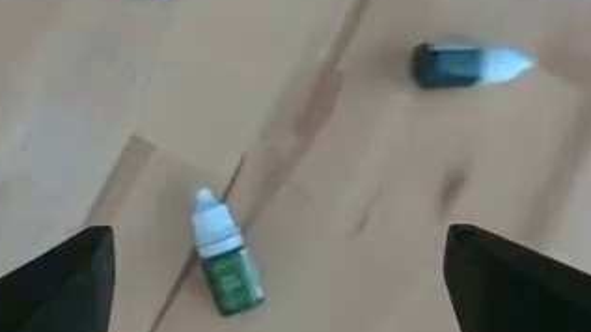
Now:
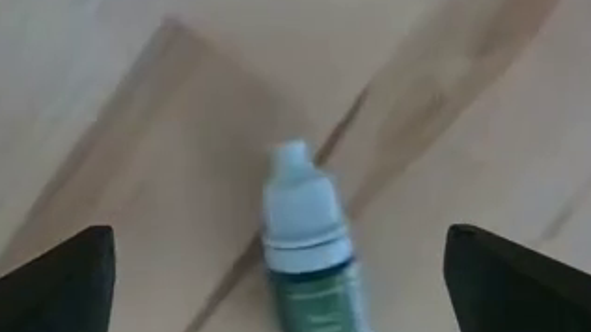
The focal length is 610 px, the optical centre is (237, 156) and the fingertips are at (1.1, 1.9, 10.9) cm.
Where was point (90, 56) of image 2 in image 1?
[92, 161]
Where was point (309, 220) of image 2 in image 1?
[216, 227]
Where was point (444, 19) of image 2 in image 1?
[278, 117]
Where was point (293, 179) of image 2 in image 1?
[204, 207]
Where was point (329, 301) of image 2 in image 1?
[232, 267]
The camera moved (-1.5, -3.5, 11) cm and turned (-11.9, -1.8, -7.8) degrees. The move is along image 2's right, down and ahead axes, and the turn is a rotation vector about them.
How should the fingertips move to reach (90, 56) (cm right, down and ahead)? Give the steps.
Same point in image 1: (92, 161)
Lens distortion: small
With the camera's turn undone = (92, 161) rotated by (11.9, 1.8, 7.8) degrees = (118, 14)
Shift in y = 14 - 56 = -42 px
Pixels from centre = 14 - 156 = -142 px
Depth = (focal length · move down - pixels from centre · move ahead) / shift = (610 · (-3.5) - (-142) · 11) / (-42) = (-2135 - (-1562)) / (-42) = -573 / (-42) = 13.6 cm
Right of the camera = (x - centre x) · depth / focal length = (90 - 237) · 13.6 / 610 = -3.3 cm
Down from the camera = (y - centre y) · depth / focal length = (56 - 156) · 13.6 / 610 = -2.2 cm
Offset = (right, down, depth) - fingertips = (-3.3, -2.2, 13.6) - (1.1, 1.9, 10.9) = (-4.4, -4.1, 2.7) cm
Is that point where the fingertips would close? no
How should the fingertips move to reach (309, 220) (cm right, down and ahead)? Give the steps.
Same point in image 1: (216, 227)
Lens distortion: small
With the camera's turn undone = (216, 227) rotated by (11.9, 1.8, 7.8) degrees = (234, 98)
Shift in y = 98 - 220 = -122 px
Pixels from centre = 98 - 156 = -58 px
Depth = (focal length · move down - pixels from centre · move ahead) / shift = (610 · (-3.5) - (-58) · 11) / (-122) = (-2135 - (-638)) / (-122) = -1497 / (-122) = 12.3 cm
Right of the camera = (x - centre x) · depth / focal length = (309 - 237) · 12.3 / 610 = 1.5 cm
Down from the camera = (y - centre y) · depth / focal length = (220 - 156) · 12.3 / 610 = 1.3 cm
Offset = (right, down, depth) - fingertips = (1.5, 1.3, 12.3) - (1.1, 1.9, 10.9) = (0.4, -0.6, 1.4) cm
Is that point where the fingertips would close? maybe
